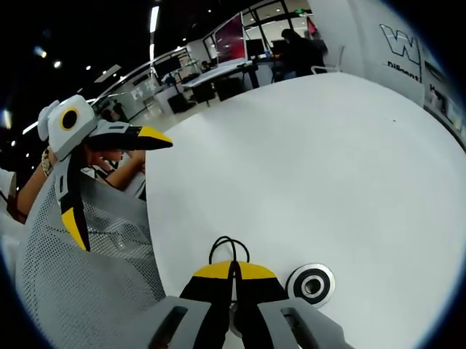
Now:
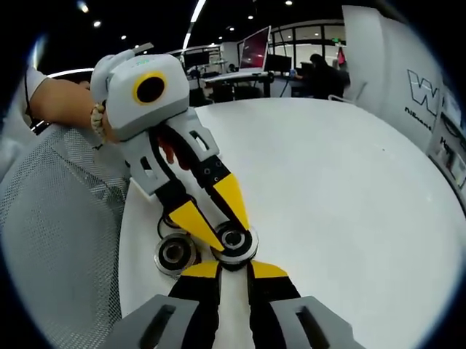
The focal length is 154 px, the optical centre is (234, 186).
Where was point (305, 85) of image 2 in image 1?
[283, 63]
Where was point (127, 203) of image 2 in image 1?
[158, 265]
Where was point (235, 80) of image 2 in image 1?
[221, 76]
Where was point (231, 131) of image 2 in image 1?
[243, 140]
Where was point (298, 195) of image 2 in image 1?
[347, 207]
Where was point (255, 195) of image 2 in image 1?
[307, 221]
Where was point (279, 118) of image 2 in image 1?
[285, 110]
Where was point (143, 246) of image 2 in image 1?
hidden
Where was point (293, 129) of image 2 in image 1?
[306, 119]
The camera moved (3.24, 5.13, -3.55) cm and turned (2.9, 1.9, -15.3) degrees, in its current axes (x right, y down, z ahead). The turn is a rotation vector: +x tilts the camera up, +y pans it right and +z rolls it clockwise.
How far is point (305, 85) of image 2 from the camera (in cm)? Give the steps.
Same point in image 1: (283, 63)
Lens distortion: too large to triangulate
Depth ≈ 148.7 cm
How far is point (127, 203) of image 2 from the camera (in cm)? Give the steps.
Same point in image 1: (158, 265)
Lens distortion: too large to triangulate
Depth ≈ 18.3 cm
